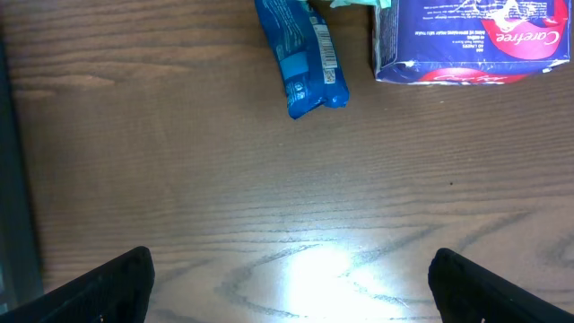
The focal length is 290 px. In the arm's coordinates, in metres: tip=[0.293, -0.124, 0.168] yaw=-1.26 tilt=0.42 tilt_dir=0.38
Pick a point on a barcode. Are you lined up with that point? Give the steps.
Barcode: pixel (324, 37)
Spot straight below the gripper: (293, 191)
Offset right in the image: about 0.024 m
Offset up in the image: about 0.129 m
Image right, in the arm's axes = (cos(yaw), sin(yaw)) = (cos(-1.26), sin(-1.26)) = (0.306, -0.952)
Image up, in the arm's axes = (-sin(yaw), cos(yaw)) = (0.952, 0.306)
Move = offset right * image right + offset up * image up = 0.024 * (0.306, -0.952) + 0.129 * (0.952, 0.306) = (0.130, 0.017) m
Target = tip + move = (0.293, -0.124) + (0.130, 0.017) = (0.423, -0.107) m
Length of the move = sqrt(0.130^2 + 0.017^2) = 0.131 m
Lined up (within 0.02 m)? 0.131 >= 0.02, so no
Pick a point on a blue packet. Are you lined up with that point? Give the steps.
Blue packet: pixel (293, 23)
Spot straight below the gripper: (293, 191)
Offset right in the image: about -0.001 m
Offset up in the image: about 0.140 m
Image right, in the arm's axes = (cos(yaw), sin(yaw)) = (cos(-1.26), sin(-1.26)) = (0.306, -0.952)
Image up, in the arm's axes = (-sin(yaw), cos(yaw)) = (0.952, 0.306)
Move = offset right * image right + offset up * image up = -0.001 * (0.306, -0.952) + 0.140 * (0.952, 0.306) = (0.133, 0.044) m
Target = tip + move = (0.293, -0.124) + (0.133, 0.044) = (0.426, -0.080) m
Length of the move = sqrt(0.133^2 + 0.044^2) = 0.140 m
Lined up (within 0.02 m)? 0.140 >= 0.02, so no
